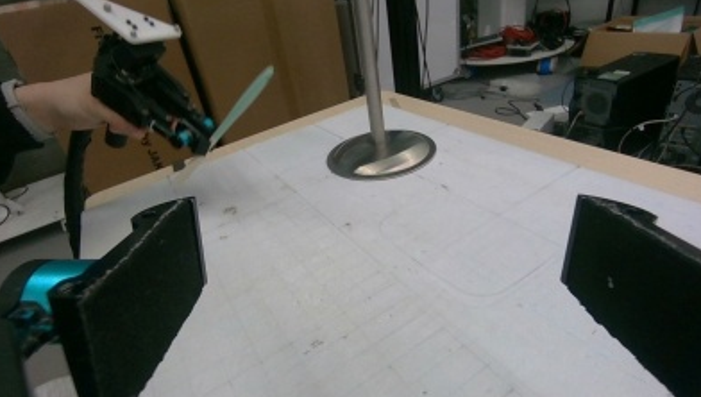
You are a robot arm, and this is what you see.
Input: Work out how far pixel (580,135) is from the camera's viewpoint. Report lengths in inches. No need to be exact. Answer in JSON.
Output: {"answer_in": 64}
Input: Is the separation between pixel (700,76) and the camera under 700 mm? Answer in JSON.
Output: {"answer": false}
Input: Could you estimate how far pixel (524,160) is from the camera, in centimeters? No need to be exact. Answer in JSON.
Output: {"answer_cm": 46}
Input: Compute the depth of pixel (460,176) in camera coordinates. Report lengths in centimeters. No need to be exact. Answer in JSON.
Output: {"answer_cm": 45}
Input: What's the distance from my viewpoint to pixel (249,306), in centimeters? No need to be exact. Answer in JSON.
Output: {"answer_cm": 32}
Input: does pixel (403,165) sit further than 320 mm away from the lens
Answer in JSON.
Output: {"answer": true}
